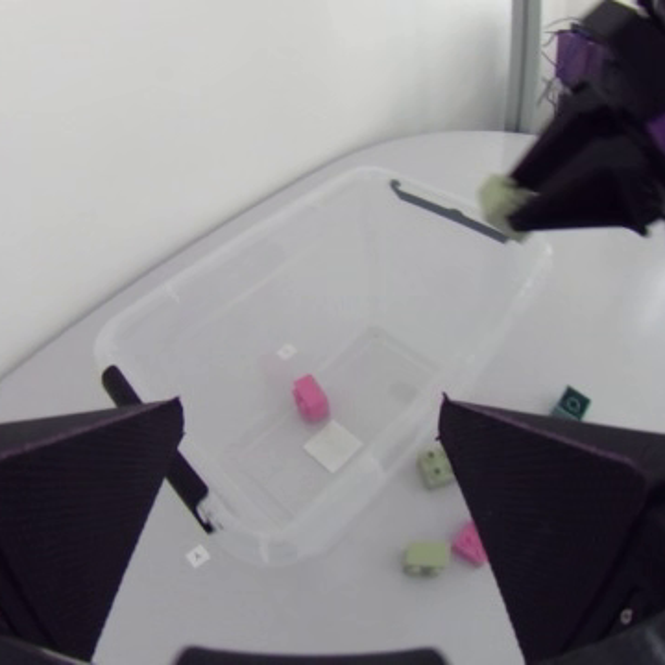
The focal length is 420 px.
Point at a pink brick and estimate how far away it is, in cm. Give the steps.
Position in the image: (309, 394)
Endpoints: (300, 378), (320, 419)
Span in pixels = sqrt((320 - 300)**2 + (419 - 378)**2) = 46 px
Actual span ~ 4.3 cm
Depth = focal length * actual span / span in pixels = 420 * 4.3 / 46 = 39.3 cm
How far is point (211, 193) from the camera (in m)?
0.62
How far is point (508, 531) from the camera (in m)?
0.07
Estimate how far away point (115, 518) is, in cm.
6.9
